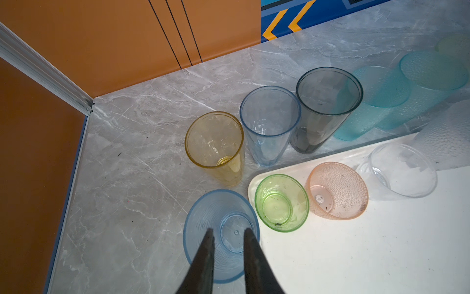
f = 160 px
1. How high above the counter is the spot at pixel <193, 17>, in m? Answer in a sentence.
Measured up from the counter, the spot at pixel <193, 17> is at 0.104 m.
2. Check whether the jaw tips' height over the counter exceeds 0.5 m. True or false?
false
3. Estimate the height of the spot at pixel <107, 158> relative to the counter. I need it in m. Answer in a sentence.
Relative to the counter, the height of the spot at pixel <107, 158> is 0.000 m.
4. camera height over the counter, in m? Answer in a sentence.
The lens's height over the counter is 0.330 m.
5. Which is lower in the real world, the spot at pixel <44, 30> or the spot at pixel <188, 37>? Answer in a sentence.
Of the spot at pixel <44, 30> and the spot at pixel <188, 37>, the spot at pixel <188, 37> is lower.
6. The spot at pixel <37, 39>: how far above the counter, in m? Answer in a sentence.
Relative to the counter, the height of the spot at pixel <37, 39> is 0.166 m.
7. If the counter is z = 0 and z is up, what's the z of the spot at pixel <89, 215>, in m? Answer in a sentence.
The spot at pixel <89, 215> is 0.000 m above the counter.
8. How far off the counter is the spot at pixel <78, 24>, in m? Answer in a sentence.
The spot at pixel <78, 24> is 0.166 m above the counter.
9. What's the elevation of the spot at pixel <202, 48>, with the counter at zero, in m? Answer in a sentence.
The spot at pixel <202, 48> is 0.020 m above the counter.
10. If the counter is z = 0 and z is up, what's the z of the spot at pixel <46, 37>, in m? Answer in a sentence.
Measured up from the counter, the spot at pixel <46, 37> is at 0.163 m.
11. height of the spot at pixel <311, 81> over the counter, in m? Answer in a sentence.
Measured up from the counter, the spot at pixel <311, 81> is at 0.126 m.
